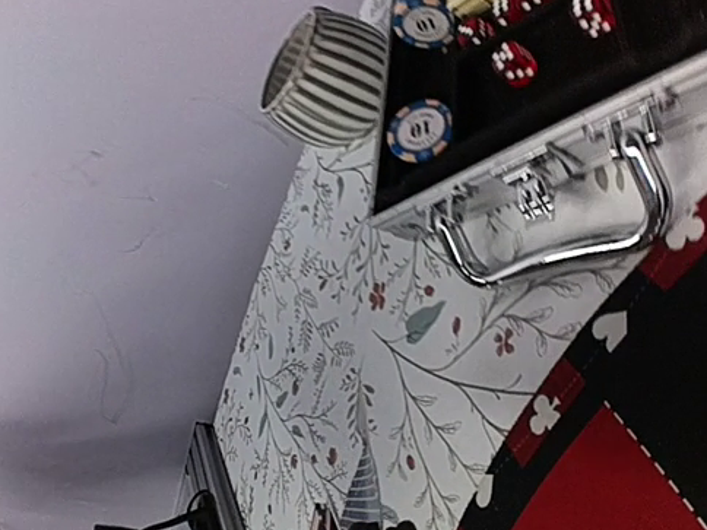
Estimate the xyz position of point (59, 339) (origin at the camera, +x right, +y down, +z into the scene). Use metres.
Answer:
(-0.343, 0.083, 0.506)

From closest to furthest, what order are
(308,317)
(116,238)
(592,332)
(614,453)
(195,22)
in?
(614,453)
(592,332)
(308,317)
(195,22)
(116,238)

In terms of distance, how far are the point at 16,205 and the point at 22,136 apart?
0.240 ft

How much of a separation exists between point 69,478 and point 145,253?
333mm

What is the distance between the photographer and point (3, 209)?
1.457 feet

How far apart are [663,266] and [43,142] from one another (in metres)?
0.539

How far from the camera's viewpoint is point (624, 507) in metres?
0.129

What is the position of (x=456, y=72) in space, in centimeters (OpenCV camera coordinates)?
(5.4, -10.3, 24.7)

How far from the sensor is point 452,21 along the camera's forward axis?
27.3 centimetres

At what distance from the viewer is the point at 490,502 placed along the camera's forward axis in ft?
0.580

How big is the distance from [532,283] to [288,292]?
0.262 m

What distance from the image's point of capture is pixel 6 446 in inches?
19.90

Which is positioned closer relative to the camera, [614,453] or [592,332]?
[614,453]

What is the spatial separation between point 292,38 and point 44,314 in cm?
40.3

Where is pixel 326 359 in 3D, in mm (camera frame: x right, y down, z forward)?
(-18, 64, 333)

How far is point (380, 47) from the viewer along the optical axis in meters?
0.323

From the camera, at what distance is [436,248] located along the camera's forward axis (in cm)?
25.8

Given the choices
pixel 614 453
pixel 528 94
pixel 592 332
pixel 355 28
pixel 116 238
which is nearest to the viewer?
pixel 614 453

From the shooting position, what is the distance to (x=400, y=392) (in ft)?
0.831

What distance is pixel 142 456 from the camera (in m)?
0.587

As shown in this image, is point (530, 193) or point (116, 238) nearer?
point (530, 193)

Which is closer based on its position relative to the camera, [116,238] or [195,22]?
[195,22]

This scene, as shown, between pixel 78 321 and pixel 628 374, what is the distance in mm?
549
